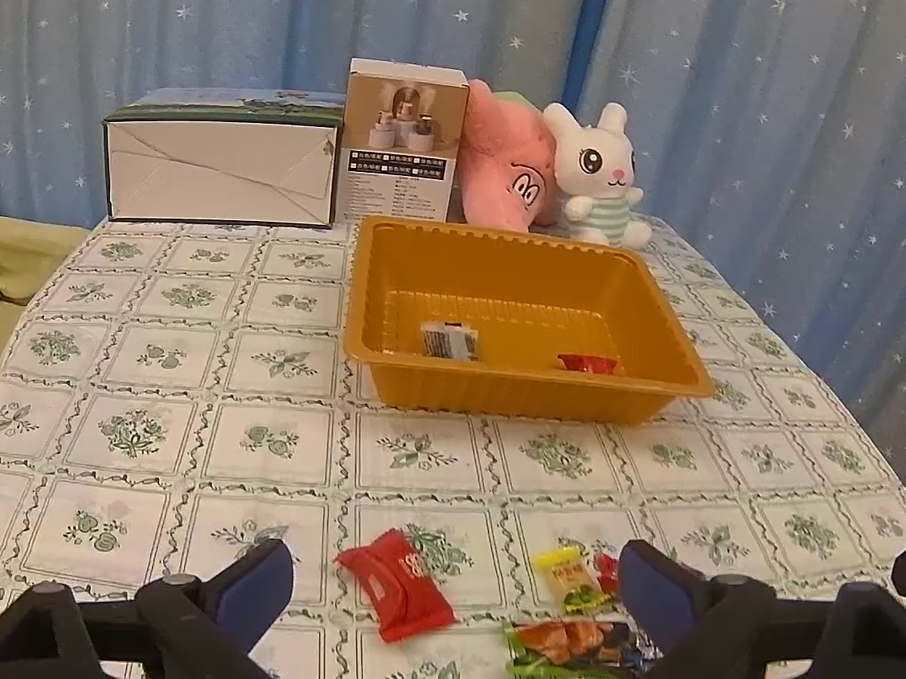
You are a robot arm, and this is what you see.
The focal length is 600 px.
Should a gripper that must stay clear of the red packet @ 403,595 avoid moving right from the little yellow packet @ 572,579, as seen by the camera?
Options: no | yes
=> no
If the red packet @ 403,595 is dragged toward the green-edged wrapper @ 572,647, which side of the red packet @ 403,595 trails, right or left?
Options: left | right
=> left
Should the camera swing right or left to bring the orange tray @ 665,345 toward the centre of the view?
Options: right | left
=> right
